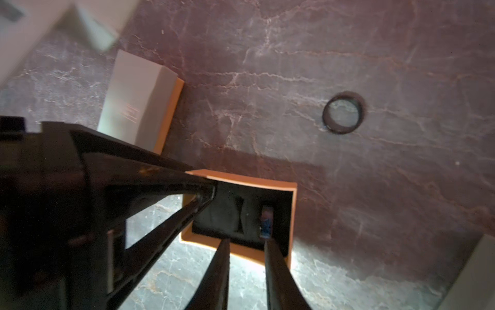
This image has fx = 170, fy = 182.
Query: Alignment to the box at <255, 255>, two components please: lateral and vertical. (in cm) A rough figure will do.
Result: Right by 1 cm, then down by 2 cm
